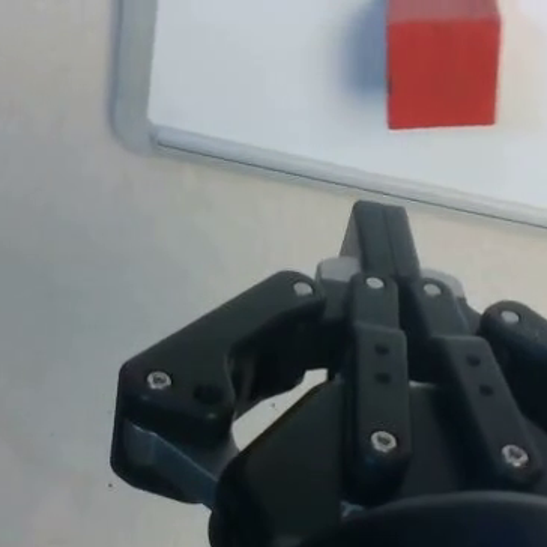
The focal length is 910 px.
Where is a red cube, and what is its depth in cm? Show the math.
Pixel: (442, 59)
Edge pixels: (386, 65), (498, 65)
Apparent size = 498 - 386 = 112 px
True size ≈ 4.8 cm
Distance = focal length × true size / apparent size = 910 × 4.8 / 112 = 39.0 cm
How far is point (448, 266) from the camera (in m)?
0.54
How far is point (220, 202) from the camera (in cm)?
52.2
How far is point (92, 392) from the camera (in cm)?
61.7
